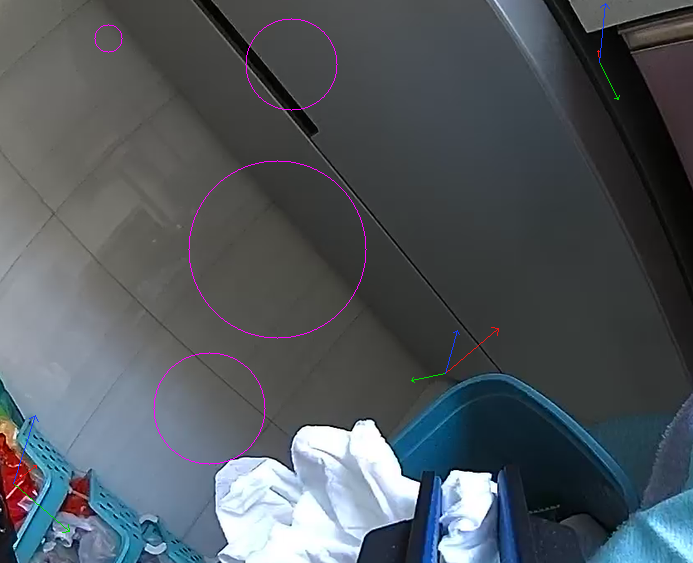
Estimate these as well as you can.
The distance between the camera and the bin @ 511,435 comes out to 307 millimetres.
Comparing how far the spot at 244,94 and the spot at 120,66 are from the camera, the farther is the spot at 120,66.
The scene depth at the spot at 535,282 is 732 millimetres.
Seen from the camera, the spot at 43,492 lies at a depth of 847 millimetres.
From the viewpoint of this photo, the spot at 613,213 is 511 millimetres away.
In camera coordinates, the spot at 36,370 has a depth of 1075 millimetres.
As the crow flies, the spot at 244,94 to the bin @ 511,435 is 855 millimetres.
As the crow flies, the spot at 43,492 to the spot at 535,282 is 1013 millimetres.
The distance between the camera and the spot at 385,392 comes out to 1460 millimetres.
